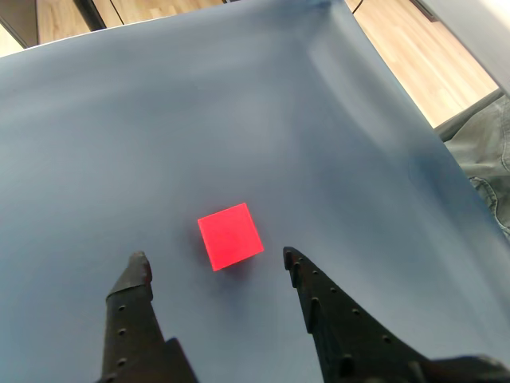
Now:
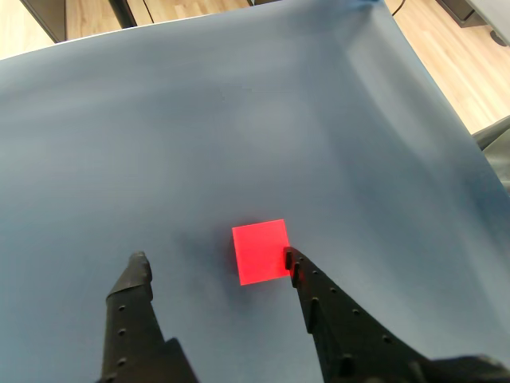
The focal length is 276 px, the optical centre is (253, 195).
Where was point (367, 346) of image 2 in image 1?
on the gripper
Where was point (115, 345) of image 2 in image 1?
on the gripper
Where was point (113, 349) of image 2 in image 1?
on the gripper
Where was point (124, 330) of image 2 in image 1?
on the gripper
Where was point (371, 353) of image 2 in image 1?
on the gripper
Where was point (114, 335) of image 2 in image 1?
on the gripper
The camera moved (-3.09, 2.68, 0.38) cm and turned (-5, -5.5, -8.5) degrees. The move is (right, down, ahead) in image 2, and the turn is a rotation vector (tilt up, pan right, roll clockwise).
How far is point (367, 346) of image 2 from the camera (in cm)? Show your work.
Same point in image 1: it moves with the camera, so can't triangulate
Estimated depth ~ 7.6 cm
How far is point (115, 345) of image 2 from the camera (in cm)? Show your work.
Same point in image 1: it moves with the camera, so can't triangulate
Estimated depth ~ 7.9 cm
